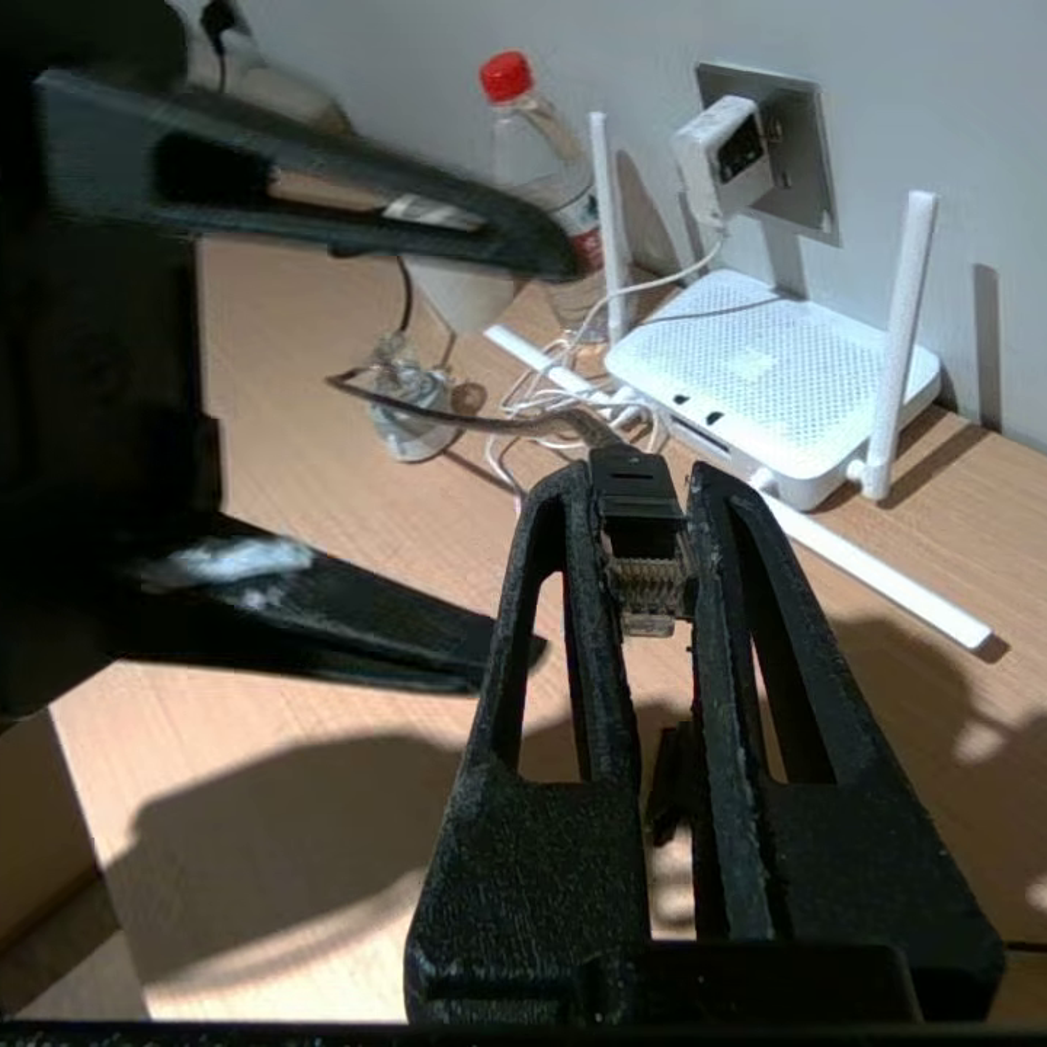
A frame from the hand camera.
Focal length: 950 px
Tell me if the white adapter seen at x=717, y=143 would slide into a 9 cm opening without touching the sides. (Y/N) Y
